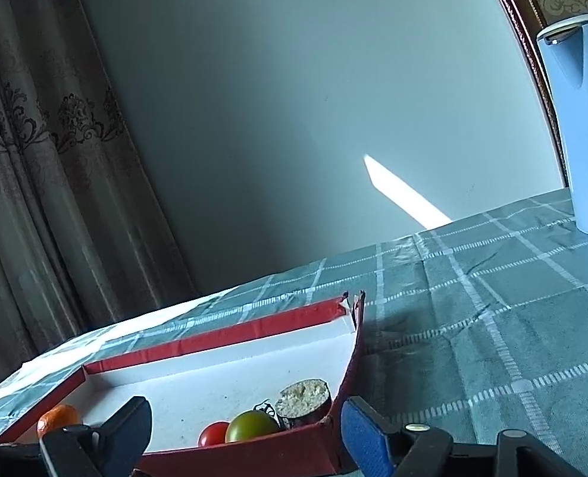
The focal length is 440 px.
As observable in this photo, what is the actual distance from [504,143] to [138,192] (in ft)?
3.754

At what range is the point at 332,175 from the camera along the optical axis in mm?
1226

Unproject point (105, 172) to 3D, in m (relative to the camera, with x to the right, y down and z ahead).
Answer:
(-0.597, -0.227, 1.336)

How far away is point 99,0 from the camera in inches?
54.17

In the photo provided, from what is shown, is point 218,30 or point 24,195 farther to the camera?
point 218,30

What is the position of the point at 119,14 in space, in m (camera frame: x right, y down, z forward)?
(-0.591, -0.826, 1.365)

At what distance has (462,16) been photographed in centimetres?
95.4

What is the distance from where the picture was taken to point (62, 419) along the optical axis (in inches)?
12.85

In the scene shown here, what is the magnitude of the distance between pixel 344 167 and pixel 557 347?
3.269ft

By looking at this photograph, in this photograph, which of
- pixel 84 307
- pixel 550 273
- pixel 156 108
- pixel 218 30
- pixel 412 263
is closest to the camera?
pixel 550 273

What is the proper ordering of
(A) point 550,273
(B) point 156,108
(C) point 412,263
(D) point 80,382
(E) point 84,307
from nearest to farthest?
1. (A) point 550,273
2. (D) point 80,382
3. (C) point 412,263
4. (E) point 84,307
5. (B) point 156,108

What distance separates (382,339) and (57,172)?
1.094 metres

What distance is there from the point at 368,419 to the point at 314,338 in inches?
11.40

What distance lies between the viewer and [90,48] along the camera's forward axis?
4.557 feet

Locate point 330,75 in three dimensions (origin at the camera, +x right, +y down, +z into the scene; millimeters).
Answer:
(104, -444, 1155)

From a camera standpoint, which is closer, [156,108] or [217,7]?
[217,7]

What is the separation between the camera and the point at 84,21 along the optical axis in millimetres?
1380

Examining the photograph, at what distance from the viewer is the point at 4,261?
95.8cm

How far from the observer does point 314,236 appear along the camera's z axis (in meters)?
1.296

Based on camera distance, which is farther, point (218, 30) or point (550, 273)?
point (218, 30)

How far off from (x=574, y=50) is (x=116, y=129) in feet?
4.632

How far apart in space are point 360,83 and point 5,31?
3.481 ft

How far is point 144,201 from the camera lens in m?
1.461
